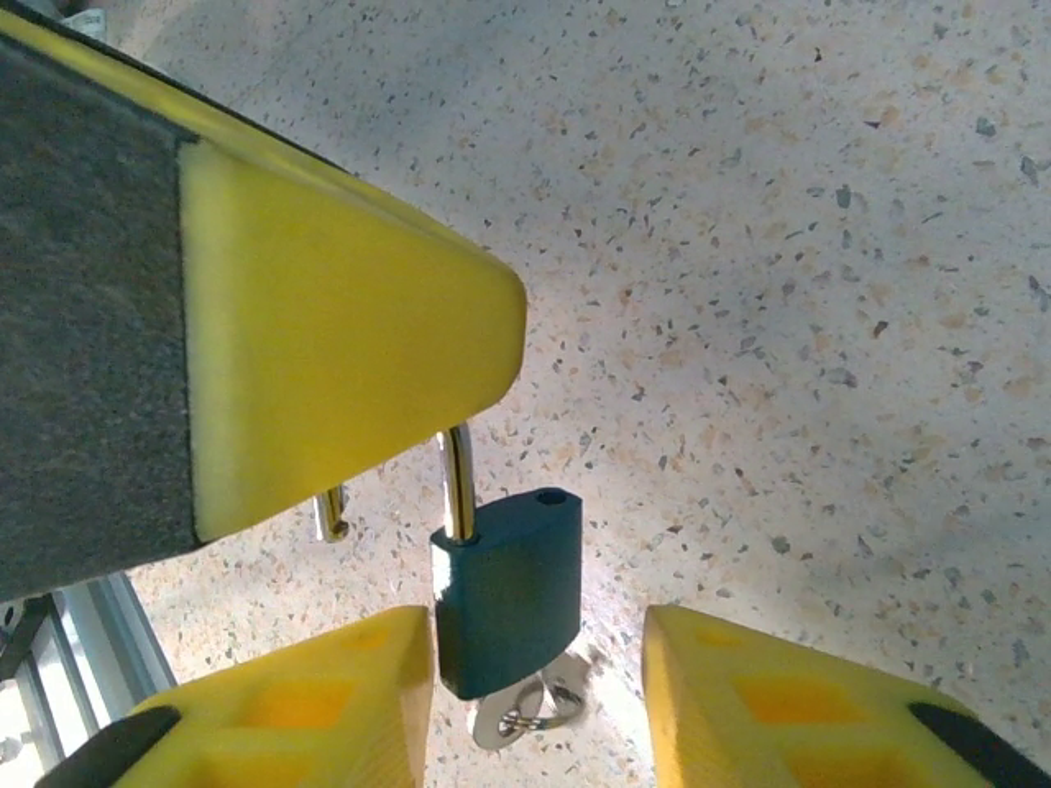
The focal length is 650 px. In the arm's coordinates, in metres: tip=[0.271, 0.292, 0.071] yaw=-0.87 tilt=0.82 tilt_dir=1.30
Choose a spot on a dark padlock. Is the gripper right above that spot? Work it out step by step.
Dark padlock: at (511, 593)
Spot straight below the gripper: (537, 639)
Offset right in the image ≈ 0.002 m
Offset up in the image ≈ 0.007 m
Image right, in the arm's axes = (cos(yaw), sin(yaw)) = (cos(-0.87), sin(-0.87)) = (0.645, -0.764)
Image up, in the arm's axes = (-sin(yaw), cos(yaw)) = (0.764, 0.645)
Move = offset right * image right + offset up * image up = 0.002 * (0.645, -0.764) + 0.007 * (0.764, 0.645) = (0.007, 0.003) m
New position = tip + move = (0.271, 0.292) + (0.007, 0.003) = (0.278, 0.295) m
Distance to move = sqrt(0.007^2 + 0.003^2) = 0.008 m
Lined up (within 0.02 m)? 0.008 < 0.02, so yes
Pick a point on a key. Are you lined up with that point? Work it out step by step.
Key: at (529, 711)
Spot straight below the gripper: (537, 639)
Offset right in the image ≈ -0.032 m
Offset up in the image ≈ -0.025 m
Image right, in the arm's axes = (cos(yaw), sin(yaw)) = (cos(-0.87), sin(-0.87)) = (0.645, -0.764)
Image up, in the arm's axes = (-sin(yaw), cos(yaw)) = (0.764, 0.645)
Move = offset right * image right + offset up * image up = -0.032 * (0.645, -0.764) + (-0.025) * (0.764, 0.645) = (-0.040, 0.008) m
New position = tip + move = (0.271, 0.292) + (-0.040, 0.008) = (0.231, 0.300) m
Distance to move = sqrt((-0.040)^2 + 0.008^2) = 0.041 m
Lined up (within 0.02 m)? 0.041 >= 0.02, so no
